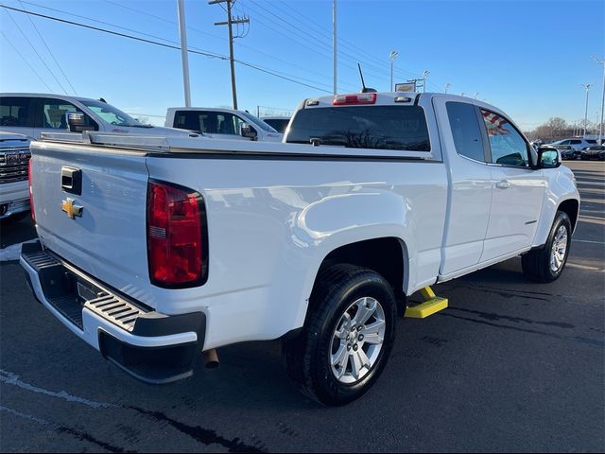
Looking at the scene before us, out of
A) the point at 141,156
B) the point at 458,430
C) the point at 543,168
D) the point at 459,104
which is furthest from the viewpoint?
the point at 543,168

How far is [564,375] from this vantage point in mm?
3248

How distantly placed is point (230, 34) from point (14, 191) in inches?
1015

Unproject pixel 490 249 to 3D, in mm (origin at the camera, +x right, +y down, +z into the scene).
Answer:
(1711, 203, 4152)

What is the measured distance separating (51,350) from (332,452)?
2.37 metres

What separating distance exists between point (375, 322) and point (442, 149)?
1.47m

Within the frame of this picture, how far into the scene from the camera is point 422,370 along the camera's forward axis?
3320 mm

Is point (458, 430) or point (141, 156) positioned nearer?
point (141, 156)

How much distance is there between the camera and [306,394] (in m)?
2.75

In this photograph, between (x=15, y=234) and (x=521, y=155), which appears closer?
(x=521, y=155)

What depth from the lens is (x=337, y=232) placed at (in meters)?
2.60

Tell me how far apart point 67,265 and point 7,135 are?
4.49m

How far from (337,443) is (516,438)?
3.31 ft

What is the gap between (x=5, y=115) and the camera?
8.98 metres

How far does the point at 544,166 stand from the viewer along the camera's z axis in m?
4.66

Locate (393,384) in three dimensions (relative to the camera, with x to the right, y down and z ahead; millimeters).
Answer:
(628, 1084, 3135)

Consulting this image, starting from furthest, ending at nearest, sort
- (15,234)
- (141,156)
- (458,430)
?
(15,234) > (458,430) > (141,156)

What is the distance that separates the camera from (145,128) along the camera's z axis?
370 inches

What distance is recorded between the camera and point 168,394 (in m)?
2.97

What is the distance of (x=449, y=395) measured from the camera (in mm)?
2979

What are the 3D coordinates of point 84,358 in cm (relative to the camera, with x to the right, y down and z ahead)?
(-162, 98, 339)

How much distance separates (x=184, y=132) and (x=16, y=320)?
582 cm
